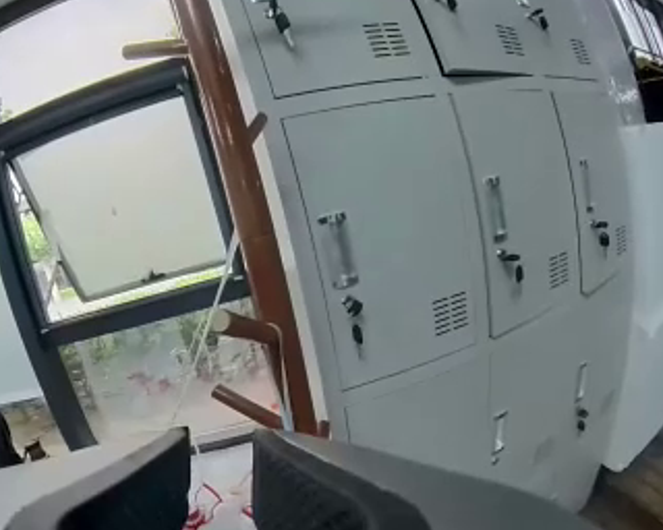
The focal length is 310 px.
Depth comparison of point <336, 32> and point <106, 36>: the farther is point <106, 36>.
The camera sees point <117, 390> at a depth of 111 cm.
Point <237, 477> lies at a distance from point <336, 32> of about 135 cm.
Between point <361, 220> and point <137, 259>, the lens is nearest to point <361, 220>.
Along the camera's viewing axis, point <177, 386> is 121 cm out.
